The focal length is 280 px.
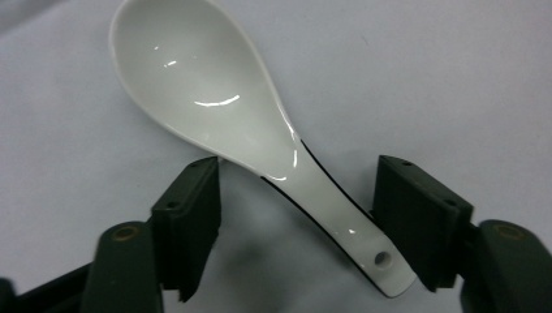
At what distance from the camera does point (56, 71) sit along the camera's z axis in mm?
106

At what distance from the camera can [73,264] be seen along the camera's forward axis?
10.4 cm

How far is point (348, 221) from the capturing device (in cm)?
9.9

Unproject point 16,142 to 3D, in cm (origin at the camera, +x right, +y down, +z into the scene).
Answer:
(-9.7, -0.5, 10.4)

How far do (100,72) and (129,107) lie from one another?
0.017 meters

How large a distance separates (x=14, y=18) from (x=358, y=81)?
0.132 meters

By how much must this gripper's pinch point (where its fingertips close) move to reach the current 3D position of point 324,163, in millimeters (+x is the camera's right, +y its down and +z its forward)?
(9, -5, -5)

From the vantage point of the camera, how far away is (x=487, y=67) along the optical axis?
0.111 m

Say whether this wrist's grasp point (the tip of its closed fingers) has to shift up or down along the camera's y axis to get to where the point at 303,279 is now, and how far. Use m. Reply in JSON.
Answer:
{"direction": "down", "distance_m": 0.039}

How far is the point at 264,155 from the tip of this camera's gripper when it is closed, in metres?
0.020

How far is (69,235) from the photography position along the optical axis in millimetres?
104

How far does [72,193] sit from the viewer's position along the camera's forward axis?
0.105 m

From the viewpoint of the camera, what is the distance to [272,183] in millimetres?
101

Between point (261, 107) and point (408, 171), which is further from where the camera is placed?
point (261, 107)

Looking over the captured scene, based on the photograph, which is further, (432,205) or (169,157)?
(169,157)

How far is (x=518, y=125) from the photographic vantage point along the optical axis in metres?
0.111

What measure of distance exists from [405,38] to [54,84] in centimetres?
13.6

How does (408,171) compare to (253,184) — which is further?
(253,184)

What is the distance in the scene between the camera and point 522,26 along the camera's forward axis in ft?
0.368

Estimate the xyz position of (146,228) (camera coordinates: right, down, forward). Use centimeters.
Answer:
(-2.9, 1.6, 6.2)

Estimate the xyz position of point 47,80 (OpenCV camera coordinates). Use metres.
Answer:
(-0.086, -0.029, 0.106)

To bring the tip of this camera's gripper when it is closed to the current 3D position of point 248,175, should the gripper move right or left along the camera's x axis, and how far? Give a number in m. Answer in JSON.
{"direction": "left", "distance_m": 0.020}

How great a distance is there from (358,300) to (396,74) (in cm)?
8.8

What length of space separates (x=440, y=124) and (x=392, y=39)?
3.8 cm
